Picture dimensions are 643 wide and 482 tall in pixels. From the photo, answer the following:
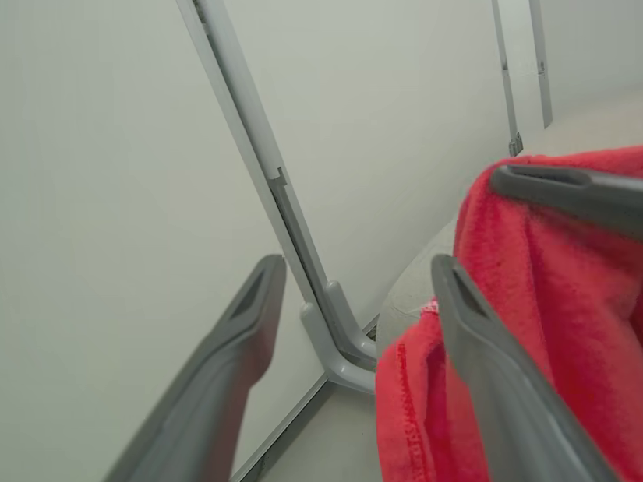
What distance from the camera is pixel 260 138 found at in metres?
0.69

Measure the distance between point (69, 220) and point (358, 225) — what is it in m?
0.55

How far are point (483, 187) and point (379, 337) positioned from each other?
43.0cm

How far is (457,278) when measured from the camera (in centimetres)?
9.1

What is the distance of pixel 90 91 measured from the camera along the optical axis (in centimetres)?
51.6

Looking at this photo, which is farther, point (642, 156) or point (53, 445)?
point (53, 445)

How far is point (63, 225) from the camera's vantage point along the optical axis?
50.8cm

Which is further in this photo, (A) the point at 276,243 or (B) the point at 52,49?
(A) the point at 276,243

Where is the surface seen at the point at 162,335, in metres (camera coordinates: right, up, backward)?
(-0.234, -0.142, -0.599)

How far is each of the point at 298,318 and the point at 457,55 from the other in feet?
3.05

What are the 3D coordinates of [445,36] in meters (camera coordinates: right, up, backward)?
(0.363, 0.601, -1.076)

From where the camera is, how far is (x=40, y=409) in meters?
0.50

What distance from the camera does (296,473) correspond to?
0.73m

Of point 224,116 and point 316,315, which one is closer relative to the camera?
point 224,116

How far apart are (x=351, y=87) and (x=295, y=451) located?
77.1cm

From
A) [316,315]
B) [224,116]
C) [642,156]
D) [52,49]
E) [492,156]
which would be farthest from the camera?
[492,156]

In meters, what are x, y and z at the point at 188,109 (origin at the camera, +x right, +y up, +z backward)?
(-0.199, 0.200, -0.603)

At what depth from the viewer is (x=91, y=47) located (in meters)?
0.51

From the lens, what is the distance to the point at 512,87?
1.39m

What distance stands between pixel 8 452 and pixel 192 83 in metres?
0.54

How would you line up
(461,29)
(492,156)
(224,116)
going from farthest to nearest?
(492,156) > (461,29) > (224,116)

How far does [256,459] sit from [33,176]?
1.909 ft

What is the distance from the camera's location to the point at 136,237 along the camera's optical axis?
56.6cm
